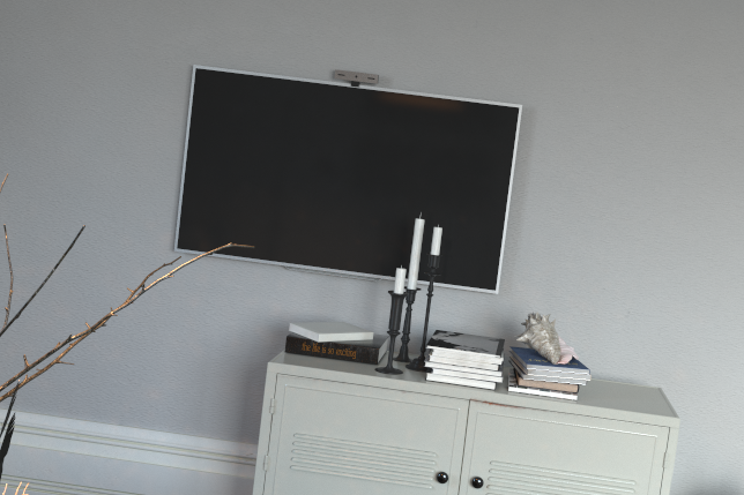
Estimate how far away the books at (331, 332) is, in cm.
308.9
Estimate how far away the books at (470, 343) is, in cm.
298.5
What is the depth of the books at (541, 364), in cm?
297.5
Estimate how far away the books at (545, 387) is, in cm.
298.3
